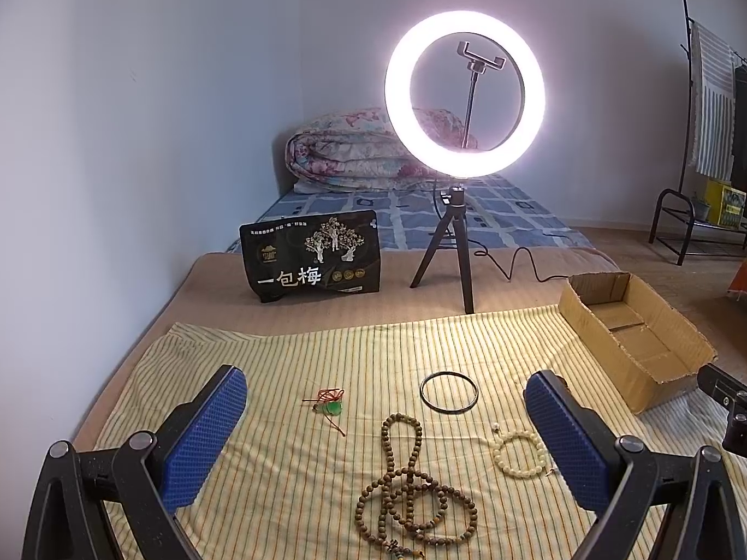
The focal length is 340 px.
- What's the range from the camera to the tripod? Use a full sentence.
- The camera is separated from the tripod by 0.516 metres.
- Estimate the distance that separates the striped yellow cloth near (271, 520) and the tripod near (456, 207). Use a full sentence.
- Going straight from the striped yellow cloth near (271, 520) to the tripod near (456, 207) covers 0.487 metres.
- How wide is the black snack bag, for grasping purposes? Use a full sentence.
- Width-wise, the black snack bag comes in at 0.119 metres.
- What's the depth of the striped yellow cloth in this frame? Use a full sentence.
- Looking through the camera, the striped yellow cloth is about 0.238 metres away.
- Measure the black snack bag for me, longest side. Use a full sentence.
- End to end, the black snack bag spans about 0.232 metres.
